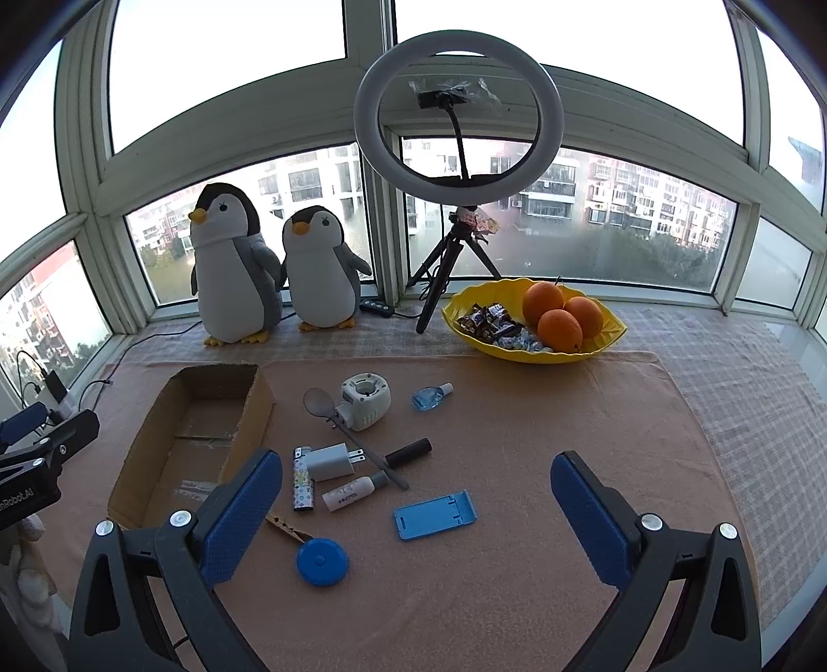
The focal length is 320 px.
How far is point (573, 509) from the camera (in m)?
0.09
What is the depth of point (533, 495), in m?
0.30
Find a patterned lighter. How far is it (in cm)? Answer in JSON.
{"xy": [303, 486], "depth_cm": 31.4}
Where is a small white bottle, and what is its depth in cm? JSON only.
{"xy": [354, 491], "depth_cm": 30.3}
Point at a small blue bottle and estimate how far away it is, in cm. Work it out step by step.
Position in the image: (429, 397)
Endpoints: (413, 404), (452, 387)
Span in the image = √((452 − 413)² + (404 − 387)²) = 43 px
True span ≈ 5.7 cm
Distance = focal length × true span ÷ span in the image = 320 × 5.7 ÷ 43 = 42.4 cm
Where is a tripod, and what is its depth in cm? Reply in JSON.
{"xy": [449, 248], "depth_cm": 47.6}
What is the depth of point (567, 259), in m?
0.59
